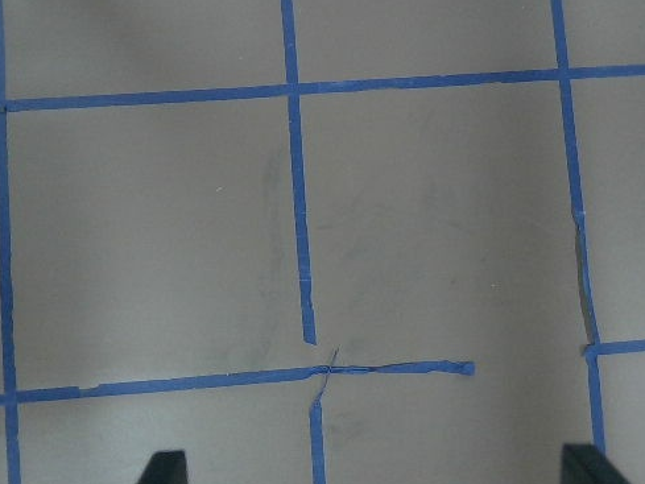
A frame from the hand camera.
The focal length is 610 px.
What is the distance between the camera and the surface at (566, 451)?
around 14.3 centimetres
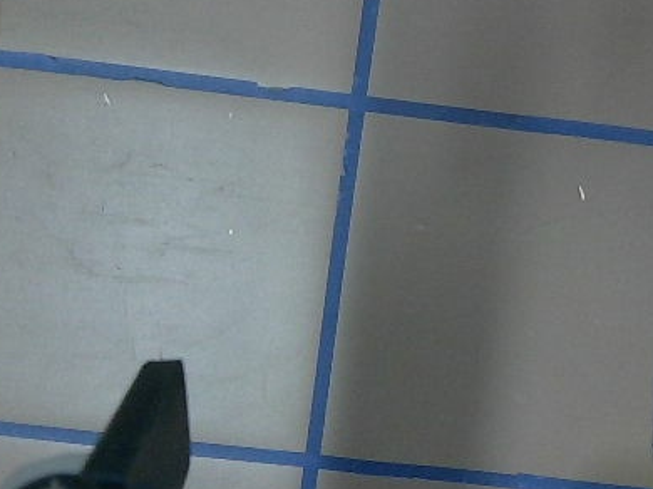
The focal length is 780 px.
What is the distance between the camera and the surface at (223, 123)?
around 48.3 centimetres
